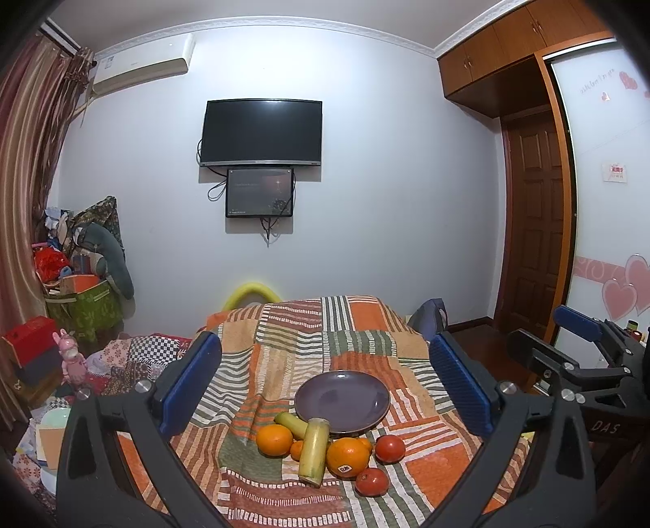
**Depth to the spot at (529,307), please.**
About 156.0 cm.

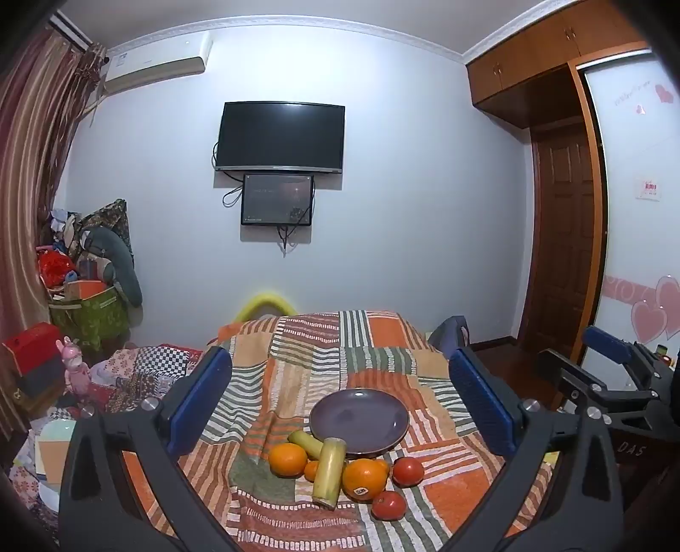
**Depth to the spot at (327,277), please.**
About 156.0 cm.

